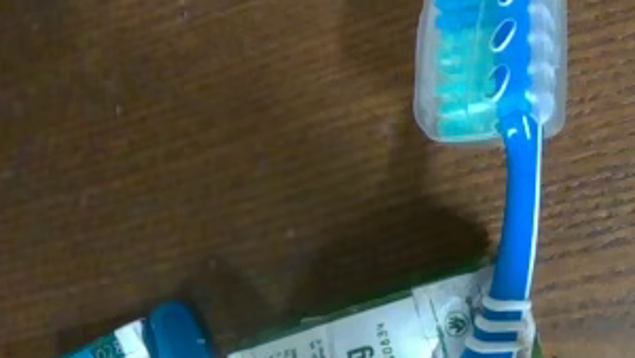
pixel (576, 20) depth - 0.139 m.
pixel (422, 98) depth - 0.118 m.
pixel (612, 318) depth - 0.134 m.
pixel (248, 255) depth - 0.155 m.
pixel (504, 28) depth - 0.109 m.
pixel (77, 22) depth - 0.168 m.
